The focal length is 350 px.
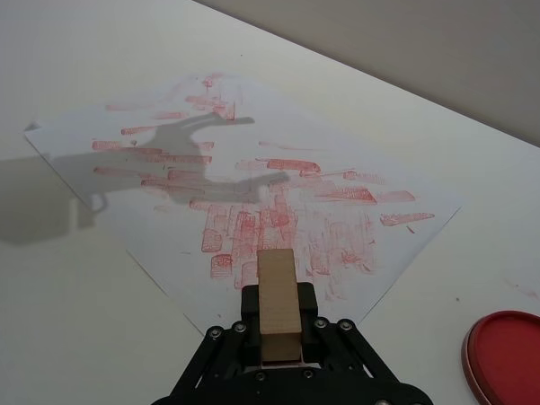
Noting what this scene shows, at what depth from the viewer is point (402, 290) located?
0.667 ft

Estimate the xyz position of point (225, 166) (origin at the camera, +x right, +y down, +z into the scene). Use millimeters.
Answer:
(-34, -28, 272)

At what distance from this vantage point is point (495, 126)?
36.1cm

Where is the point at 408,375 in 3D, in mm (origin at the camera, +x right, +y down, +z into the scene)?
(66, 83, 167)

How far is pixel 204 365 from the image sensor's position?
0.125m

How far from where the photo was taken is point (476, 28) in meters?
0.338

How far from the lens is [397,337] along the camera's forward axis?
0.181 m

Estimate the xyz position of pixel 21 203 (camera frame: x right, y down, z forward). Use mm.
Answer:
(-165, 1, 233)

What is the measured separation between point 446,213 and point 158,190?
0.206 meters

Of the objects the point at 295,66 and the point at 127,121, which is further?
the point at 295,66

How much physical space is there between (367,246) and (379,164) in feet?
0.299

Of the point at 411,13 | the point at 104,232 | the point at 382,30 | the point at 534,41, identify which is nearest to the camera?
the point at 104,232

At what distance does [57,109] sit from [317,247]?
26.5 cm

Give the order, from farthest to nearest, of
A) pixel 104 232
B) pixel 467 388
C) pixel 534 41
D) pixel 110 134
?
1. pixel 534 41
2. pixel 110 134
3. pixel 104 232
4. pixel 467 388

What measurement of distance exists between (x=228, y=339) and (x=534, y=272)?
203 mm

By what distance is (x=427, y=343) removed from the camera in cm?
18.0

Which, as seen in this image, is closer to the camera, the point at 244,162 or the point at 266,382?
the point at 266,382

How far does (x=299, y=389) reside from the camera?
0.337ft

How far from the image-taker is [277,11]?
481mm

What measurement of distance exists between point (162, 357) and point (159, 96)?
25.6 centimetres

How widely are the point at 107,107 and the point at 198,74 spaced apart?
0.105 m

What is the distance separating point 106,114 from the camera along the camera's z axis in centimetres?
31.4

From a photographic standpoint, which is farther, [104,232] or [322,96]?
[322,96]
